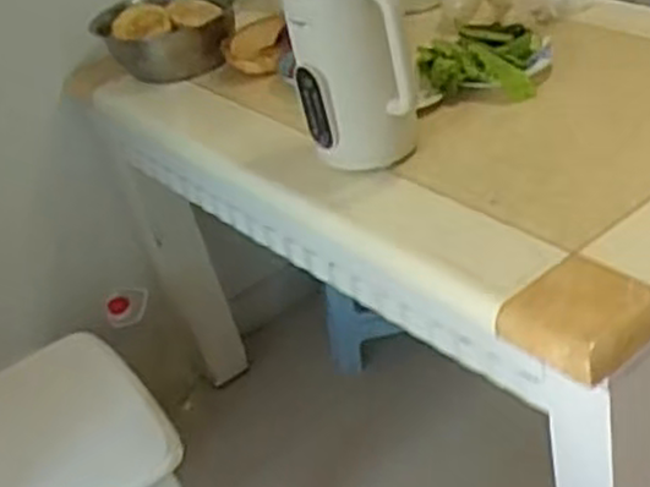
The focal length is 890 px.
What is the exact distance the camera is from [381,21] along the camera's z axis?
3.540 feet

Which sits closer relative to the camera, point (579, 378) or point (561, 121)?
point (579, 378)

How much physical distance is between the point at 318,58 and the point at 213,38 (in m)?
0.48

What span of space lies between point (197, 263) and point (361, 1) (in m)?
0.89

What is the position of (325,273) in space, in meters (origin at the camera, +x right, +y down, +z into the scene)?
(0.002, 0.042, 1.264)

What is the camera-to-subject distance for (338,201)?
118.2 cm

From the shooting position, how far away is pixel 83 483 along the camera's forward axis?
1.31m

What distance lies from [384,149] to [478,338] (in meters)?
0.29

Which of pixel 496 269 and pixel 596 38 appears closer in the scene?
pixel 496 269

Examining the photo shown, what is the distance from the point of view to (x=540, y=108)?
124.0 cm

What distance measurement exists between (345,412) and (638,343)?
1107 millimetres

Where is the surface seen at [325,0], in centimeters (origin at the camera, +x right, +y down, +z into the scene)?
(0.3, -29.0, 109.1)

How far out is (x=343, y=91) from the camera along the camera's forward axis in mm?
1138

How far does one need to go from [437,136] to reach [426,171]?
10.9 cm

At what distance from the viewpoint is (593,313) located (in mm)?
874

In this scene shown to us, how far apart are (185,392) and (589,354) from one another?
4.056ft

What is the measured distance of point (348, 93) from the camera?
3.727 feet

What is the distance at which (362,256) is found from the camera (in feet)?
3.85

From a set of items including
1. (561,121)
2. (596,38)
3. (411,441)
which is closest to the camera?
(561,121)

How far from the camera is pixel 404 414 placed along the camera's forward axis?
6.155ft

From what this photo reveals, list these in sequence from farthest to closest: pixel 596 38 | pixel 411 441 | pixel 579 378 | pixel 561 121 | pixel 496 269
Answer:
pixel 411 441 → pixel 596 38 → pixel 561 121 → pixel 496 269 → pixel 579 378

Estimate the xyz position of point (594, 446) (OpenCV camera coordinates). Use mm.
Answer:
(290, 219, 922)

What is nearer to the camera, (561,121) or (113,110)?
(561,121)
